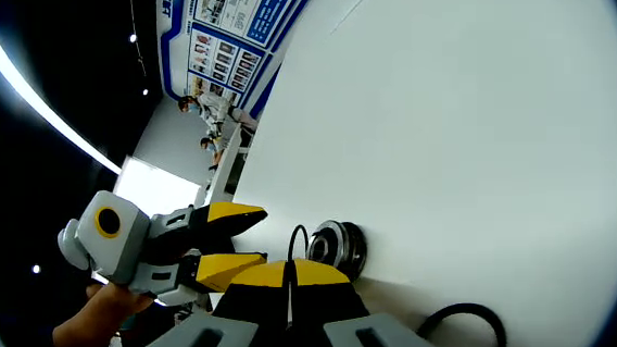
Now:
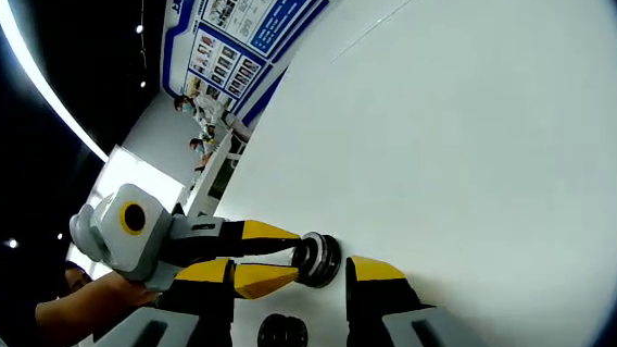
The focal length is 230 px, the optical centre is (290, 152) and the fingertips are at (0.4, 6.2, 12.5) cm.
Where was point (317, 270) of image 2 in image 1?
[341, 264]
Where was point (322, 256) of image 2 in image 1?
[344, 248]
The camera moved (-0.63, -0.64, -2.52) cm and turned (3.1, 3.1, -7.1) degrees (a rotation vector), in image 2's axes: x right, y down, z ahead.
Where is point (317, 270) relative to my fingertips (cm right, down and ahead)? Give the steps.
Match in image 1: (341, 264)
Lens distortion: large, but it mostly cancels out here
Corrected for the turn = (341, 264) rotated by (-3.1, -3.1, 7.1) degrees = (314, 284)
Parallax in y = 284 - 270 = 14 px
Pixels from centre = 284 - 152 = 132 px
Depth = (focal length * move down - pixels from centre * move ahead) / parallax = (230 * (-0.64) - 132 * (-2.52)) / 14 = (-147.2 - (-332.64)) / 14 = 185.44 / 14 = 13.2 cm
Right of the camera: about 1.8 cm
Down from the camera: about 7.4 cm
From the fingertips = (right, down, depth) - fingertips = (1.8, 7.4, 13.2) - (0.4, 6.2, 12.5) = (1.4, 1.2, 0.7) cm
Between the fingers? maybe
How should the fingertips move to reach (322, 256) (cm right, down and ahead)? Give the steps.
Match in image 1: (344, 248)
Lens distortion: too large to triangulate
Estimated depth: about 14.6 cm
Right of the camera: about 2.2 cm
Down from the camera: about 7.1 cm
From the fingertips = (right, down, depth) - fingertips = (2.2, 7.1, 14.6) - (0.4, 6.2, 12.5) = (1.8, 0.9, 2.1) cm
Between the fingers? no
